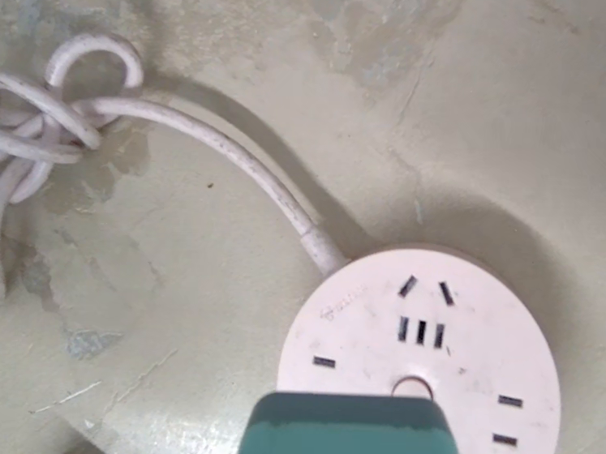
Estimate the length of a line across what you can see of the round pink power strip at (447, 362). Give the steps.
Physical size ≈ 9.3 cm
Edges: (312, 294), (559, 418)
Apparent size = √((559 - 312)² + (418 - 294)²) = 276 px
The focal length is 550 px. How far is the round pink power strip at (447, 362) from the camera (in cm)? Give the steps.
Depth = focal length · physical size / apparent size = 550 · 9.3 / 276 = 18.5 cm
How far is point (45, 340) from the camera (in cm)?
25.3
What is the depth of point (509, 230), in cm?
21.5
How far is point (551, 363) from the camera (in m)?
0.185
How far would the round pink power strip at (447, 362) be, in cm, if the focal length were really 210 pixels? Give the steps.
Depth = focal length · physical size / apparent size = 210 · 9.3 / 276 = 7.1 cm
